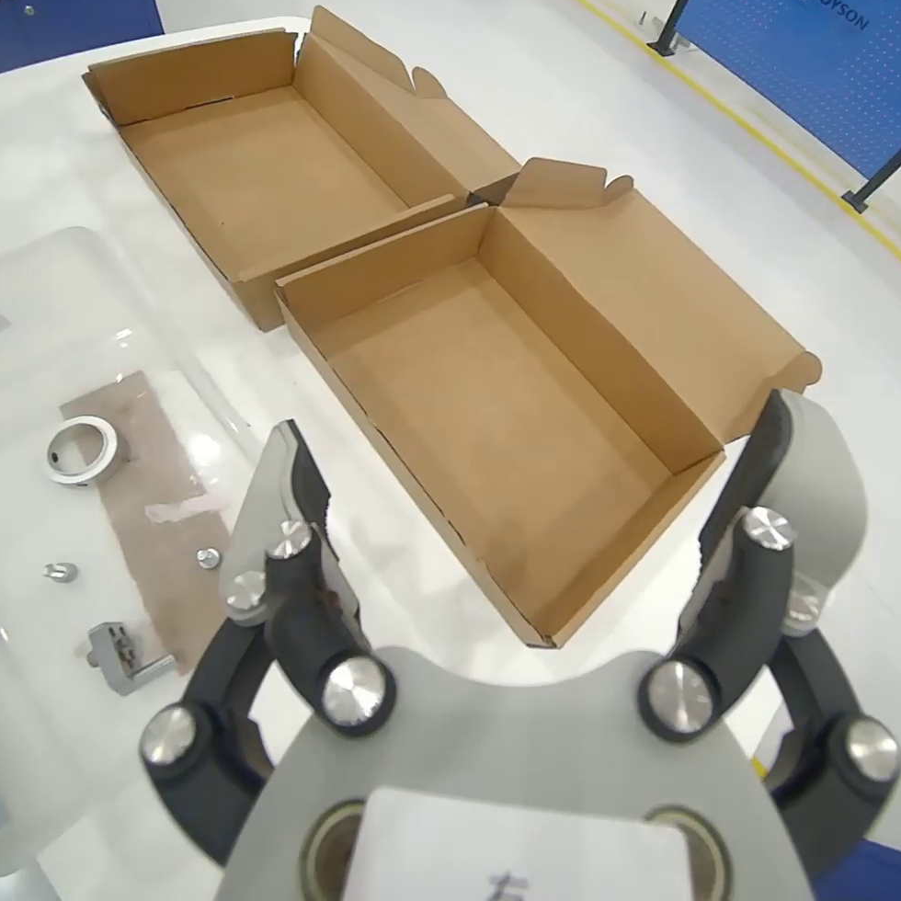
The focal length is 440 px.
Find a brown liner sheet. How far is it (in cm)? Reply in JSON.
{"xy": [168, 465], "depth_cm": 30.5}
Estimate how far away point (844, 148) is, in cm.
230.3
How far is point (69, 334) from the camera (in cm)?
32.2
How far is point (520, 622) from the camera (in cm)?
27.3
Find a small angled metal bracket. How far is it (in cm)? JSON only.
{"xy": [123, 656], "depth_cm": 23.0}
